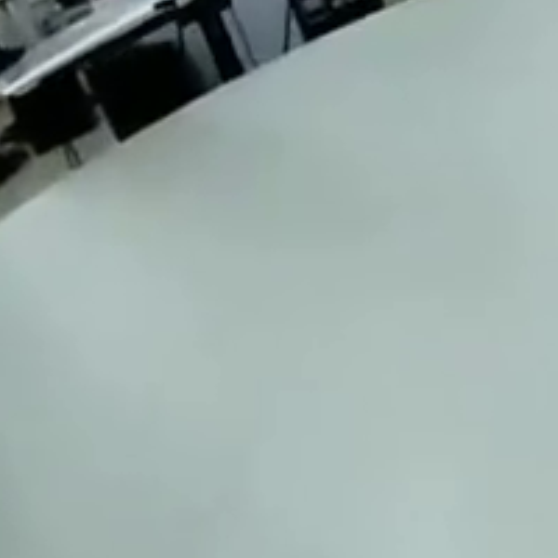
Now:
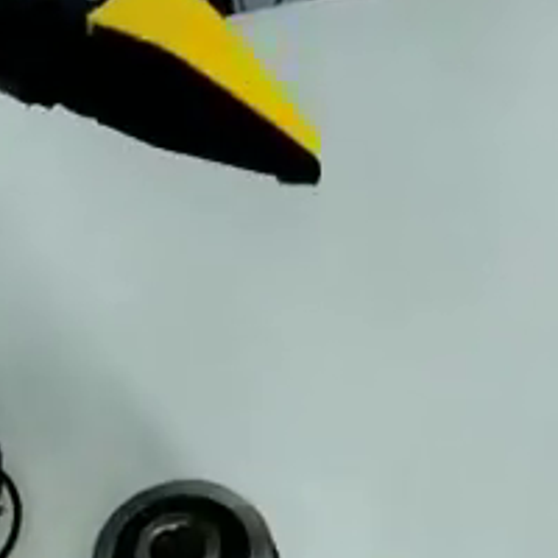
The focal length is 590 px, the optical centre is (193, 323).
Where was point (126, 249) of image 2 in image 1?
[220, 365]
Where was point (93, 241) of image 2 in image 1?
[183, 360]
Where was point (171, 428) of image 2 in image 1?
[318, 554]
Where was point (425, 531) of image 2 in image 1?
out of view
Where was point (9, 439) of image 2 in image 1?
out of view
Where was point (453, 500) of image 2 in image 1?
out of view
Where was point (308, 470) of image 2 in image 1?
out of view
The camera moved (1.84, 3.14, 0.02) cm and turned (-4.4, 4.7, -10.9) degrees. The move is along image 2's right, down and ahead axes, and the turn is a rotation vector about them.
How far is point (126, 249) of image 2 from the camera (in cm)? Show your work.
In image 1: (220, 365)
Lens distortion: small
With the camera's turn undone = (220, 365) rotated by (4.4, -4.7, 10.9) degrees = (168, 320)
Shift in y = 320 - 249 = 71 px
Pixels from centre = 320 - 323 = -3 px
Depth = (focal length * move down - pixels from centre * move ahead) / shift = (590 * 3.14 - (-3) * 0.02) / 71 = (1852.6 - (-0.06)) / 71 = 1852.66 / 71 = 26.1 cm
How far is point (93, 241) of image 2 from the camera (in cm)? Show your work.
In image 1: (183, 360)
Lens distortion: small
With the camera's turn undone = (183, 360) rotated by (4.4, -4.7, 10.9) degrees = (132, 308)
Shift in y = 308 - 241 = 67 px
Pixels from centre = 308 - 323 = -15 px
Depth = (focal length * move down - pixels from centre * move ahead) / shift = (590 * 3.14 - (-15) * 0.02) / 67 = (1852.6 - (-0.3)) / 67 = 1852.9 / 67 = 27.7 cm
